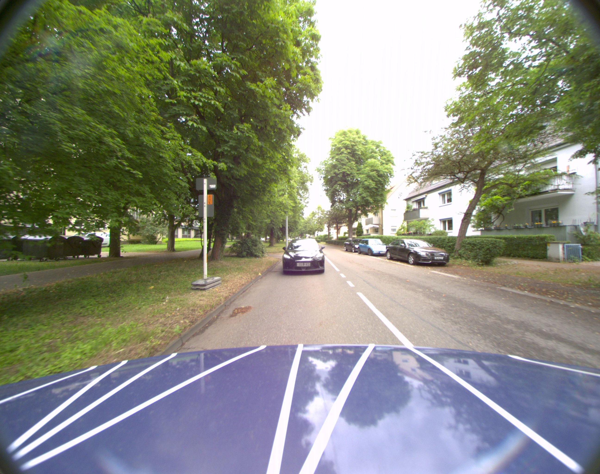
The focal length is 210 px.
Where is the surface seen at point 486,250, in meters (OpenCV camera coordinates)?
(8.84, 0.51, 10.05)

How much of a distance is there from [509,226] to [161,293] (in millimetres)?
22114

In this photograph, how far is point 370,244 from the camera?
63.8 ft

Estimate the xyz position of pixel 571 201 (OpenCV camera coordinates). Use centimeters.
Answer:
(1600, -224, 1248)

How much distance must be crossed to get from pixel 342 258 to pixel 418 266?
5.84 meters

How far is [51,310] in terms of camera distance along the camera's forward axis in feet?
14.5

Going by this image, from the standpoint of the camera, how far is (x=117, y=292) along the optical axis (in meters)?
5.62

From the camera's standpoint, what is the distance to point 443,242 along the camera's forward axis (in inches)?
495

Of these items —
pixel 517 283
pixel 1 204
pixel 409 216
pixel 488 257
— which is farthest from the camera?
pixel 409 216

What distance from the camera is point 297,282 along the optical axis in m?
7.96

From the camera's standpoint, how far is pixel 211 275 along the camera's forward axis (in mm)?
8221

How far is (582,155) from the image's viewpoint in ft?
22.9

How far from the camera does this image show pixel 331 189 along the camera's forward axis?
27636mm

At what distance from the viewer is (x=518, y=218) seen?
15302 mm

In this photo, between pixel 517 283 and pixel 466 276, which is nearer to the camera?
pixel 517 283

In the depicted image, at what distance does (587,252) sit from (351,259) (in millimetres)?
11958

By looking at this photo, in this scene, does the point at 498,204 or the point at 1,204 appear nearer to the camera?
the point at 1,204

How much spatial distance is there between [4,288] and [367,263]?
1443cm

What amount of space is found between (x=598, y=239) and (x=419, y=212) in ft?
54.9

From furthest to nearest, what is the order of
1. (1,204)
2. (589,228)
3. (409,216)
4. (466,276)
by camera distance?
(409,216) → (589,228) → (466,276) → (1,204)

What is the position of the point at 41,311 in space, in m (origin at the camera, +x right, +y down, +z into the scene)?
(-5.33, 1.47, 4.33)

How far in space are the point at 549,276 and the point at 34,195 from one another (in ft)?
49.0

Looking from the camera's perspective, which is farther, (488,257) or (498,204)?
(498,204)
